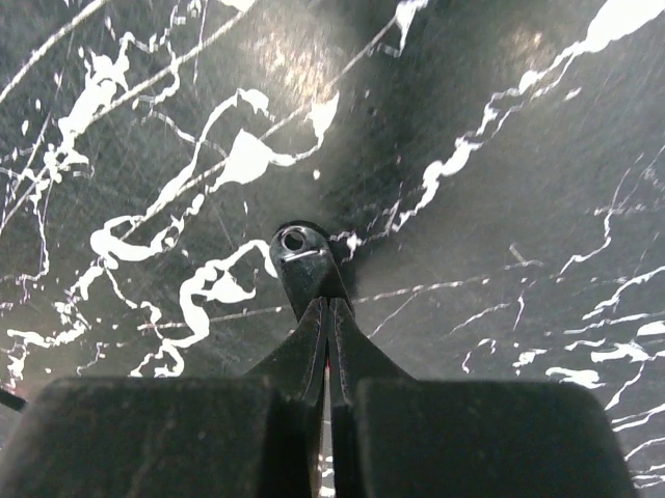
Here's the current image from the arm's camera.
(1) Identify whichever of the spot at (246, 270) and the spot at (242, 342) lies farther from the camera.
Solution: the spot at (242, 342)
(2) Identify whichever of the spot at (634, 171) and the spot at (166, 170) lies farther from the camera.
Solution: the spot at (166, 170)
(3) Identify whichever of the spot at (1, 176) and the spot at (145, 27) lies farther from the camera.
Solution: the spot at (1, 176)
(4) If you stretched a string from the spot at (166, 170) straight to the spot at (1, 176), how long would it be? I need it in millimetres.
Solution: 70 millimeters
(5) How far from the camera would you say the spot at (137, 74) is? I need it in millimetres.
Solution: 120 millimeters
